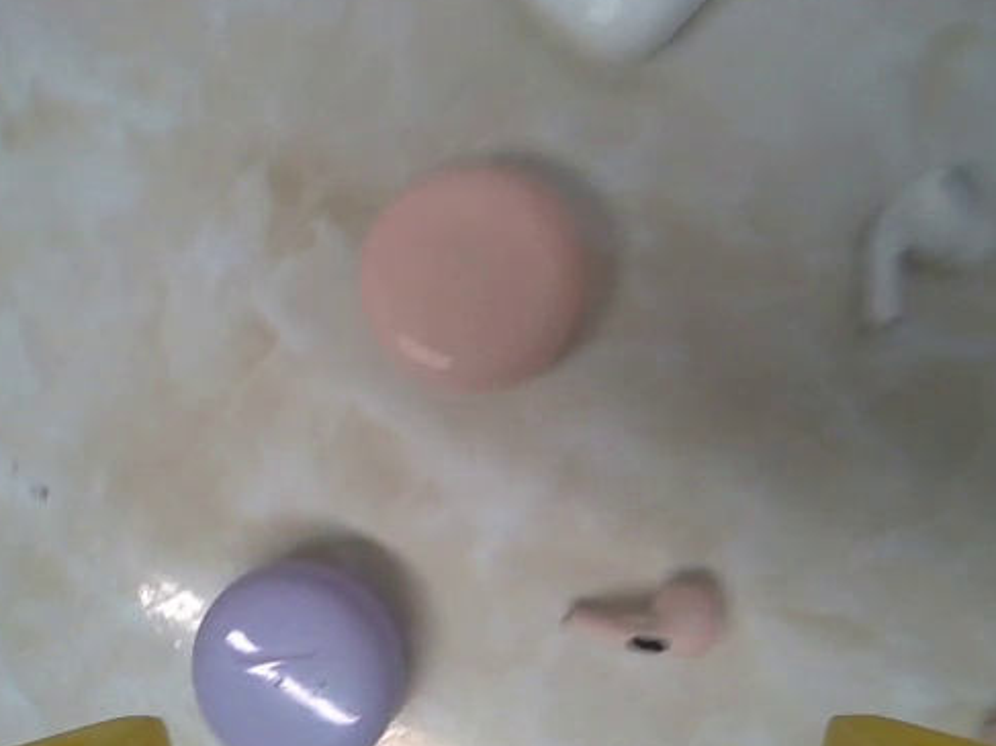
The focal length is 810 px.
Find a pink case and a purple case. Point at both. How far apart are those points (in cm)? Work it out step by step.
Pink case: pixel (469, 272), depth ~ 16.7 cm
Purple case: pixel (299, 665), depth ~ 17.7 cm
Offset in the image plane ~ 9.2 cm
Depth offset = 17.7 - 16.7 = 1.0 cm
Straight-line distance = sqrt(offset in the image plane**2 + depth offset**2) = sqrt(9.2**2 + 1.0**2) = 9.3 cm
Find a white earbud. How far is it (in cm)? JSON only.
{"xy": [923, 236], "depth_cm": 16.2}
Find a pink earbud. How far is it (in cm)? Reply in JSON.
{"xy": [657, 612], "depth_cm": 17.7}
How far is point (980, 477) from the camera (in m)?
0.170
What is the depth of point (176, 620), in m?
0.203
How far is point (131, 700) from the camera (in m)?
0.206
